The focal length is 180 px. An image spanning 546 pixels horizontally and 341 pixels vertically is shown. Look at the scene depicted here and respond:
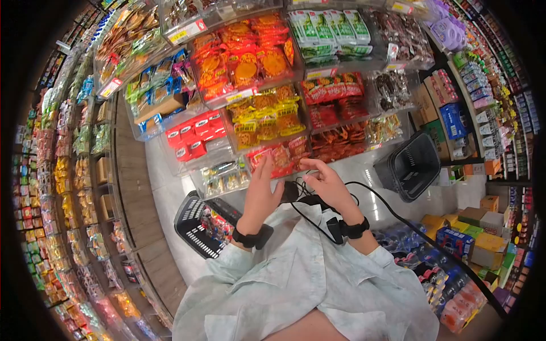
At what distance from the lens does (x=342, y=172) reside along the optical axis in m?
1.451

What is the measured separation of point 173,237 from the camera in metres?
1.457

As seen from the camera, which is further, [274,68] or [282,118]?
[282,118]

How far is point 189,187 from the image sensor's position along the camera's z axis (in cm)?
161.7

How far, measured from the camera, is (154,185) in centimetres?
145.6

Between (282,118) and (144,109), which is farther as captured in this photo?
(282,118)

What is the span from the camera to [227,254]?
372 mm

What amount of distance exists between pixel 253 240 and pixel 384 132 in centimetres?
83.6

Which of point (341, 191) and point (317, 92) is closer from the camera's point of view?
point (341, 191)

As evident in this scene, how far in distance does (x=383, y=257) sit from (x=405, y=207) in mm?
1516

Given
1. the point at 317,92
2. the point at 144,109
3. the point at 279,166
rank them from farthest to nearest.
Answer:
the point at 279,166
the point at 317,92
the point at 144,109

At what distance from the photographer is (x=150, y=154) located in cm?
146.3

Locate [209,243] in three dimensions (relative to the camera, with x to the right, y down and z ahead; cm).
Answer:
(-52.6, 52.6, 118.8)

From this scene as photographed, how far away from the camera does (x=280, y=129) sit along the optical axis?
2.232 ft

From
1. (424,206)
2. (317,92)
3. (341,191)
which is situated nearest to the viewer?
(341,191)

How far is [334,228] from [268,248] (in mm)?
187

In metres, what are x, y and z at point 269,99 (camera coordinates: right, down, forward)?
(-0.034, -0.289, 0.626)

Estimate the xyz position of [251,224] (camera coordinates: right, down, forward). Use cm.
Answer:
(-6.3, 11.5, 39.1)

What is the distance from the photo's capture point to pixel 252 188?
42.3 centimetres

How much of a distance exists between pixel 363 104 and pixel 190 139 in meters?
0.792

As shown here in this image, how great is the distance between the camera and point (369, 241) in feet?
1.177

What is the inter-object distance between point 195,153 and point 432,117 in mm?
1784

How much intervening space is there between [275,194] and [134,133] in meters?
0.532
